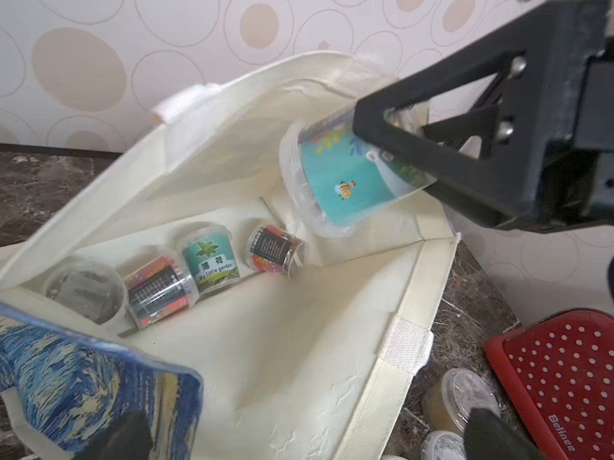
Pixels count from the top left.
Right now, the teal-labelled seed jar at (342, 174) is 4 in from the gripper tips.
